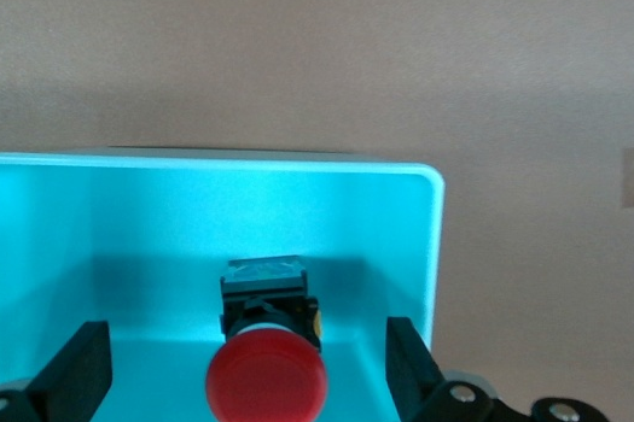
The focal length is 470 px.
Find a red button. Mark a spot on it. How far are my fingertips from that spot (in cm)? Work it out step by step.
Where the fingertips would meet: pixel (250, 330), depth ~ 16.4 cm
Red button: pixel (267, 377), depth ~ 14.0 cm
Ahead = object depth - fingertip depth = 14.0 - 16.4 = -2.4 cm
Right of the fingertips ~ 0.6 cm
Down from the fingertips ~ 0.5 cm
Total distance = sqrt(ahead**2 + right**2 + down**2) = sqrt((-2.4)**2 + 0.6**2 + 0.5**2) = 2.5 cm
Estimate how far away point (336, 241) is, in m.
0.22
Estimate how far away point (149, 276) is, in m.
0.22
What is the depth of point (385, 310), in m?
0.19
